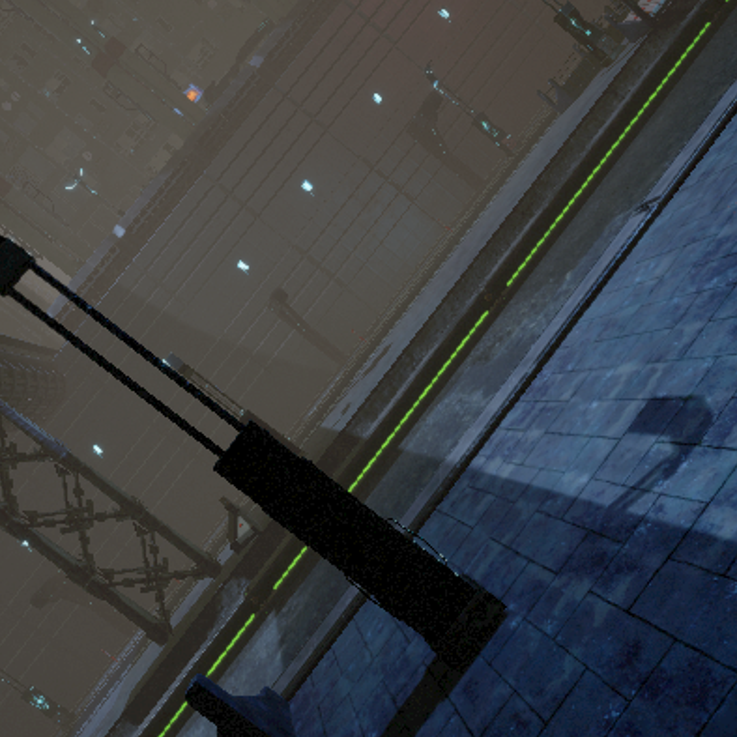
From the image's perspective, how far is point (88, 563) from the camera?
1695 centimetres

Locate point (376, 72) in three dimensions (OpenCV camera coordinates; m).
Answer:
(0.20, -15.88, 33.83)

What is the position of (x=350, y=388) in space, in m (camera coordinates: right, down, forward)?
(-0.76, 0.78, 21.97)

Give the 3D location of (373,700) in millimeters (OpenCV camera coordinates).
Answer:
(26, 3081, 5389)

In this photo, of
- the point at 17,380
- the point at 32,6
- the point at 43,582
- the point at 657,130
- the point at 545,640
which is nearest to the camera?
the point at 545,640

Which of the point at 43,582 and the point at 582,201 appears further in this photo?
the point at 43,582

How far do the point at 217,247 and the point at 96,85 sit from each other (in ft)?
66.2

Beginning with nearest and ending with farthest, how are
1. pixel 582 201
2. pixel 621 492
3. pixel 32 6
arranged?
pixel 621 492 → pixel 582 201 → pixel 32 6

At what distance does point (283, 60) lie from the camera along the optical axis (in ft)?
109

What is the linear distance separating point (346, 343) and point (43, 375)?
15.2m

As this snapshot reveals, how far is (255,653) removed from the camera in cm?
1318

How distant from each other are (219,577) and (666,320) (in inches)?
600

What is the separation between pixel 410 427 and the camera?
15613 millimetres

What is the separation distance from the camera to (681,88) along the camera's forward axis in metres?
16.7

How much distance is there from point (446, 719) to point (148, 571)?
15165mm

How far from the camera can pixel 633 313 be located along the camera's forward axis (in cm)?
678

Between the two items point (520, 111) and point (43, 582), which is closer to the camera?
point (43, 582)

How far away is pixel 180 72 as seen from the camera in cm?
4351

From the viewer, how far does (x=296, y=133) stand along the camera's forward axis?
3248cm

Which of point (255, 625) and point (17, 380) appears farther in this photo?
point (17, 380)

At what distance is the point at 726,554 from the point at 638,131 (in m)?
16.4

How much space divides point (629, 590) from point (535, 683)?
2.80ft

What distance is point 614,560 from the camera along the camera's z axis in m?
4.22
